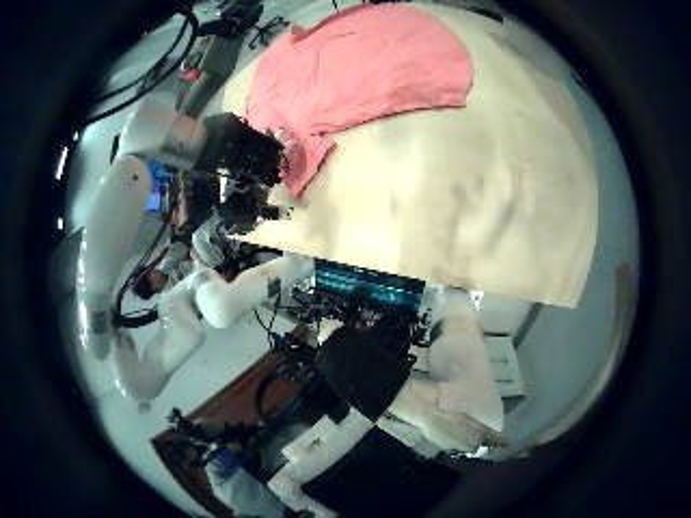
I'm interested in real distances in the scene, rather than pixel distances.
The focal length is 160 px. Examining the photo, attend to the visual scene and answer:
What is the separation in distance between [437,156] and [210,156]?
0.353 m

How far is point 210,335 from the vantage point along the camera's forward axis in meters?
1.422

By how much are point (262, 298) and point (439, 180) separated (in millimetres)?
458

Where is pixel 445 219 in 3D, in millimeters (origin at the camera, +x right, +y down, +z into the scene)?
(189, -64, 256)

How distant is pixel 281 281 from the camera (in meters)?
0.423

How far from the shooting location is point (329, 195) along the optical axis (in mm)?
357

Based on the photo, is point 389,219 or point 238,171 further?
point 389,219

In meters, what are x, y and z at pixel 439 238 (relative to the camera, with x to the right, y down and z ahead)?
(0.184, -0.030, 0.271)

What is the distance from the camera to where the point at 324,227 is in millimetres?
390

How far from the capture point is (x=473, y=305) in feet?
0.825

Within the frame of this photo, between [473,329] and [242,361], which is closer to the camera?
[473,329]

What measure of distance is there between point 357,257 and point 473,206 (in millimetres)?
258

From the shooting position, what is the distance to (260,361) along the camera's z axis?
1.285 metres

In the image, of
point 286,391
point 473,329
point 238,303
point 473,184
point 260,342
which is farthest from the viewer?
point 260,342

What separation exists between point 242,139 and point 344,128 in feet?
0.661

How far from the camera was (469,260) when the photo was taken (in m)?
0.252

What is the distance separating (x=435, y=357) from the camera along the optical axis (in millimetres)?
185

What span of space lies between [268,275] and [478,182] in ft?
1.612

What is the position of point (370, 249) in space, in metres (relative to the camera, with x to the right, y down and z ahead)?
(0.066, -0.012, 0.349)

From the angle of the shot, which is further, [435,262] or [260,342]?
[260,342]

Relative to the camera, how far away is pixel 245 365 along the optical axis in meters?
1.218

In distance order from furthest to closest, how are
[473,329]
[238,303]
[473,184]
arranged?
[238,303] → [473,184] → [473,329]

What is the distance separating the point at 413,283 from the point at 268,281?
0.360 metres
